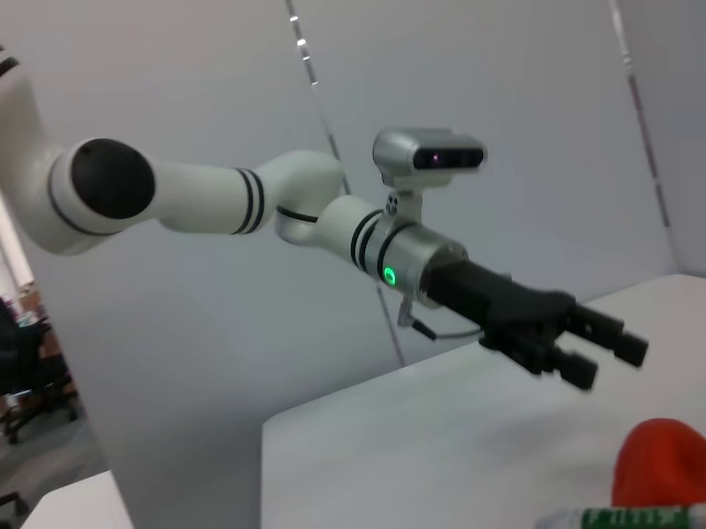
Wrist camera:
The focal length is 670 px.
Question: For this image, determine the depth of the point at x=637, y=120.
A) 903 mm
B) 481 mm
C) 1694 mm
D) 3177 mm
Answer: A) 903 mm

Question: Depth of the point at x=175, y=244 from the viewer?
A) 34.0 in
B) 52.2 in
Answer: A) 34.0 in

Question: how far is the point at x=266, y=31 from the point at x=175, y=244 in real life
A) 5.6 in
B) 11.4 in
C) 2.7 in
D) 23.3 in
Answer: B) 11.4 in

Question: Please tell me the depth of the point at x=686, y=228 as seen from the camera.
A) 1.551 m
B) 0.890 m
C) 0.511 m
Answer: B) 0.890 m

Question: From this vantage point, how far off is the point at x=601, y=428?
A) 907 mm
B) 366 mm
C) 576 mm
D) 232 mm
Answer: C) 576 mm

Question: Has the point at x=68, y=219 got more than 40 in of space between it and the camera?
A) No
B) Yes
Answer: A) No

